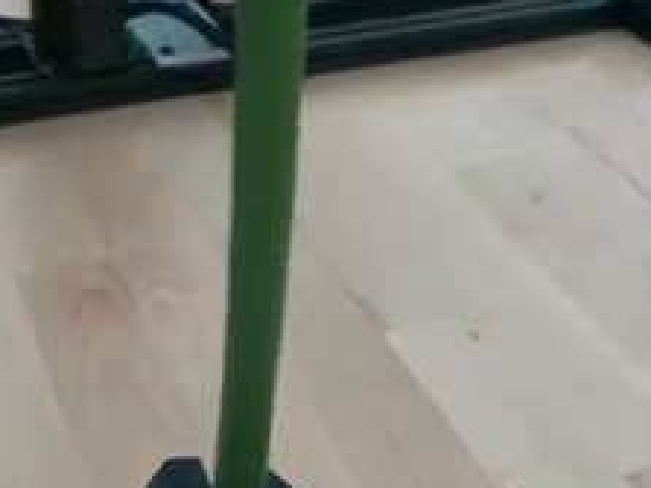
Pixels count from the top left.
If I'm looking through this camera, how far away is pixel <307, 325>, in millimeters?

412 millimeters

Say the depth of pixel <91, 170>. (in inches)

18.8 inches

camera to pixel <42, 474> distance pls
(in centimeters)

32.6 centimeters

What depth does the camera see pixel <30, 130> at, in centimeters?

50.3 centimeters

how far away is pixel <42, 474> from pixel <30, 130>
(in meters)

0.238 meters

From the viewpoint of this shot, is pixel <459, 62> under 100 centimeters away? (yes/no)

yes

